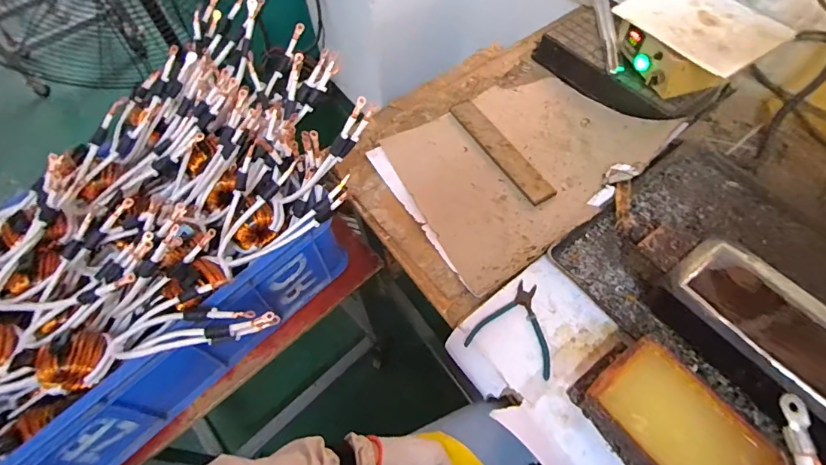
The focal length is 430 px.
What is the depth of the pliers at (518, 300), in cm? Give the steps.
Edge pixels: (463, 341), (550, 377)
Physical size across the line of sight: about 14.5 cm
Size in pixels = sqrt((550 - 463)^2 + (377 - 341)^2) = 94 px
Depth = focal length * physical size / size in pixels = 430 * 14.5 / 94 = 66.3 cm
